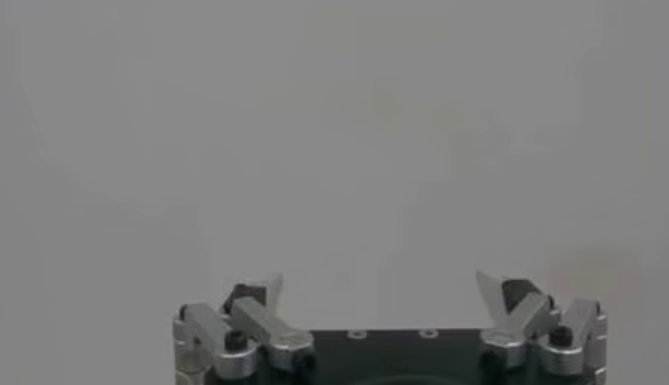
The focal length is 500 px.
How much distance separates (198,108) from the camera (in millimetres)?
397

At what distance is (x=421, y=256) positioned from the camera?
397 mm

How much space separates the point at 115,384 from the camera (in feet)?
1.45

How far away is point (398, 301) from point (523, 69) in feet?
0.68

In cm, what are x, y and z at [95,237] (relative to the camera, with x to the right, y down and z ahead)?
(-19.7, 3.7, 42.2)

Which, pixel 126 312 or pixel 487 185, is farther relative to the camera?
pixel 126 312

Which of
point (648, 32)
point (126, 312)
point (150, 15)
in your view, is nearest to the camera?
point (648, 32)

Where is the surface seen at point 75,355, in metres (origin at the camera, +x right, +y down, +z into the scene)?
(-0.220, 0.138, 0.440)

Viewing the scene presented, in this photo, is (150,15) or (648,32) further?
(150,15)

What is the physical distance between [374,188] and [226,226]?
125 mm

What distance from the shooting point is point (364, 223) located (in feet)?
1.31

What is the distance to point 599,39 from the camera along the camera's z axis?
1.156 ft

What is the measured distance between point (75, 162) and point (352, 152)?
0.23 meters

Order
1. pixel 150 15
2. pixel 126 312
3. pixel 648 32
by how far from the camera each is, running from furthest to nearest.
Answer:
1. pixel 126 312
2. pixel 150 15
3. pixel 648 32

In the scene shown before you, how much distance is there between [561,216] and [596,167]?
0.05 meters

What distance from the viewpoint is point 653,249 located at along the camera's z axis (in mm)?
374

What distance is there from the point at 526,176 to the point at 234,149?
0.756 ft

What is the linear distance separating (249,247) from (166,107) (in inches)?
5.13

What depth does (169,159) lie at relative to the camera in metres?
0.41

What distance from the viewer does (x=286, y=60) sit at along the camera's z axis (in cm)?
38.4

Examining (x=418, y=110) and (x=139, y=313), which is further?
(x=139, y=313)

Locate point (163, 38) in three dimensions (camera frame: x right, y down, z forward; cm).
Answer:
(-13.4, -12.1, 39.1)

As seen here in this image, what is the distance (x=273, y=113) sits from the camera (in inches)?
15.41
